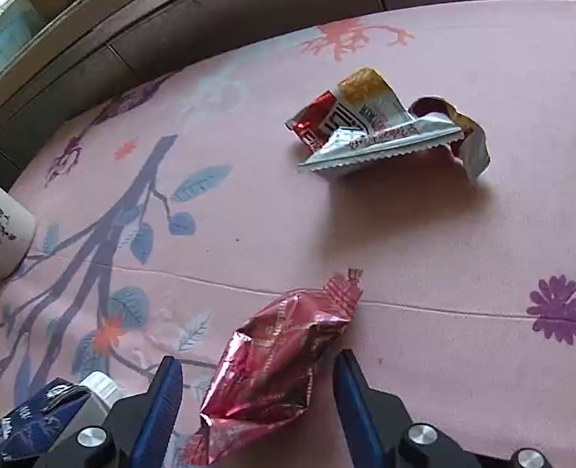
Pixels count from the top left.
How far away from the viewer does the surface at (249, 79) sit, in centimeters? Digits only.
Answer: 31
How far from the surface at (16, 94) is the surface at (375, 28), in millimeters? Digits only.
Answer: 622
